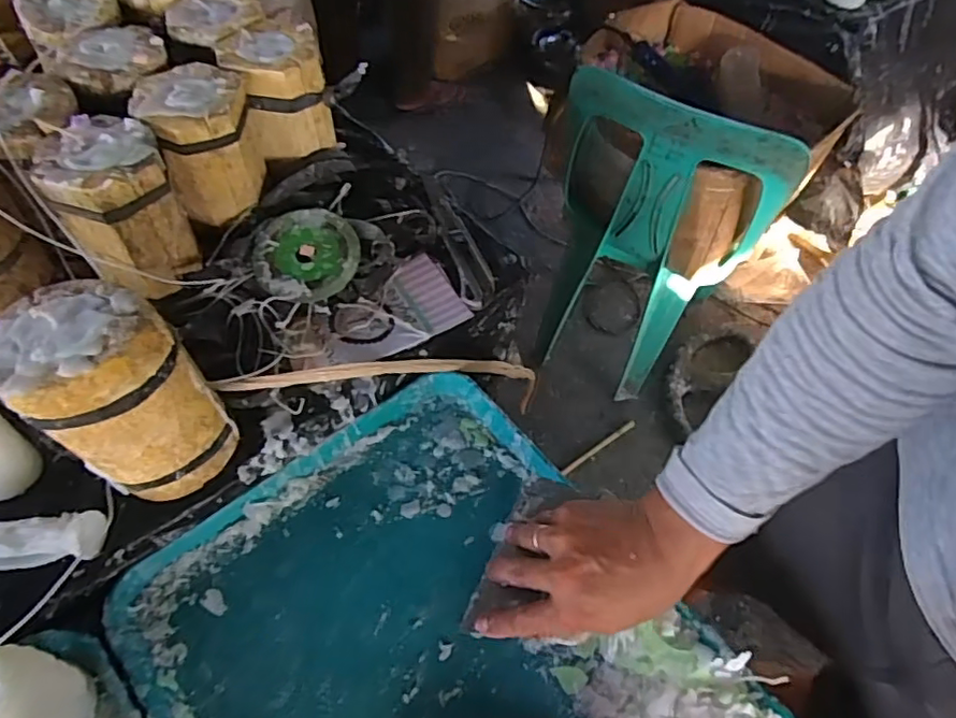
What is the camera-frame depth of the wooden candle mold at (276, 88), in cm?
60.2
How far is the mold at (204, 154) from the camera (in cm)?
56.7
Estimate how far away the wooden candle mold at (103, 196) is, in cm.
51.6
